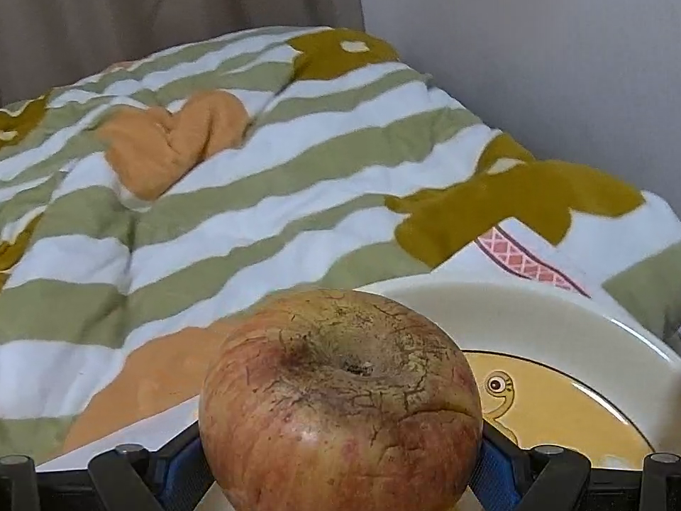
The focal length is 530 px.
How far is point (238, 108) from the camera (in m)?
0.711
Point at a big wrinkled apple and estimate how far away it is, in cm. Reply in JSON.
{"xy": [342, 414], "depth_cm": 10.2}
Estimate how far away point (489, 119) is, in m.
0.890
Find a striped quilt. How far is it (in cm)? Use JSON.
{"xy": [39, 274], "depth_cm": 47.6}
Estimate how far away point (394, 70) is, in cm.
76.7
